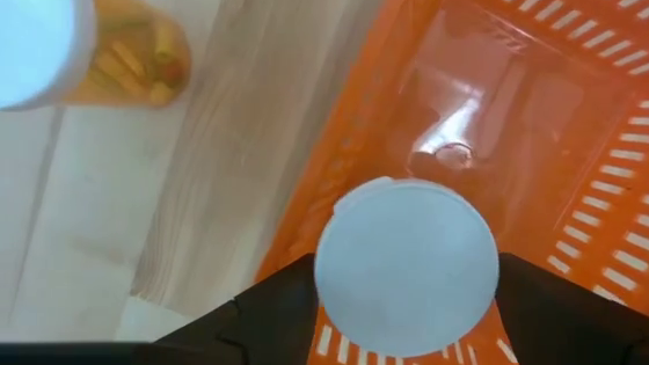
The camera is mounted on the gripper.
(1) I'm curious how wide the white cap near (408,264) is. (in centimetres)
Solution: 4.5
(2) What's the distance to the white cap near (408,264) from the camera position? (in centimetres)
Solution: 9.3
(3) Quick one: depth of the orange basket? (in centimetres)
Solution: 15.1
